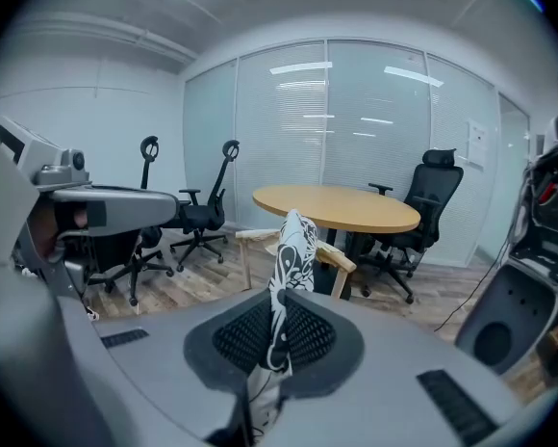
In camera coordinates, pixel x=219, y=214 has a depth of 52in.
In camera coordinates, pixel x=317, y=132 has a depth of 50in.
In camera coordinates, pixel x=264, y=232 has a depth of 19in.
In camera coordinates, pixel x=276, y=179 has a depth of 64in.
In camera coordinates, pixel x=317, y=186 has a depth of 49in.
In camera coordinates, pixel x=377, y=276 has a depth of 41in.
